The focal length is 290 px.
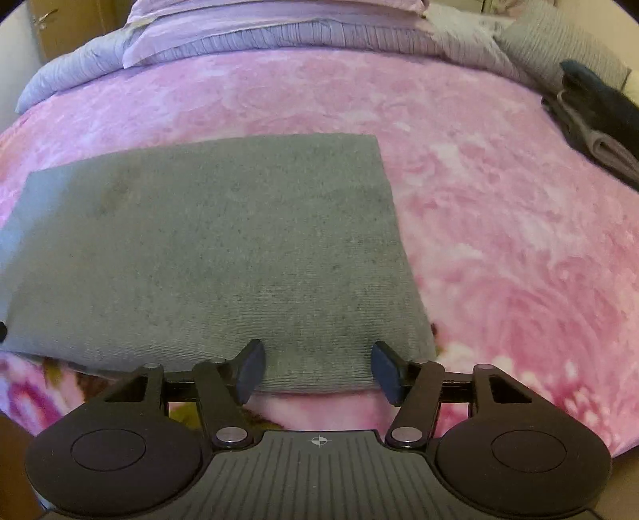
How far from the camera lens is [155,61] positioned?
52.1 centimetres

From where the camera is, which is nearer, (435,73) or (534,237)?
(534,237)

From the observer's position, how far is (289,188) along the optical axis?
190mm

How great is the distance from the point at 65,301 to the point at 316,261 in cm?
17.1

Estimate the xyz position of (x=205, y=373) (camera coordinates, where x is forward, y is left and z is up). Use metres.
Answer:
(0.084, 0.033, -0.031)

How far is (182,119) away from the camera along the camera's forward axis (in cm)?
31.9

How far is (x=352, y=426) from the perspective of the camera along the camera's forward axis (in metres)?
0.131

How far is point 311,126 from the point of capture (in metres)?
0.284

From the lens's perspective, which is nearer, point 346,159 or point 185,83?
point 346,159

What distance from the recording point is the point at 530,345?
145 mm

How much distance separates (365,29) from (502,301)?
62.0cm

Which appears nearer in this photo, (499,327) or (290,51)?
(499,327)

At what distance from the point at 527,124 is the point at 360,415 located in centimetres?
51.6

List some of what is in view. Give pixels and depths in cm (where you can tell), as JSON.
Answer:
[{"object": "grey cloth", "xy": [219, 240], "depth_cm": 16.8}, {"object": "grey ribbed pillow", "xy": [554, 47]}, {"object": "blanket", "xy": [499, 240], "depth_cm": 19.5}]

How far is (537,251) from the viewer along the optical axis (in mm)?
189

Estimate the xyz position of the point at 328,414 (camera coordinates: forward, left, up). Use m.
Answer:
(0.133, -0.010, -0.070)

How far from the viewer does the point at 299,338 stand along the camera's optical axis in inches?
5.38

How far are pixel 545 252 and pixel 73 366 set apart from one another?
36.6 centimetres
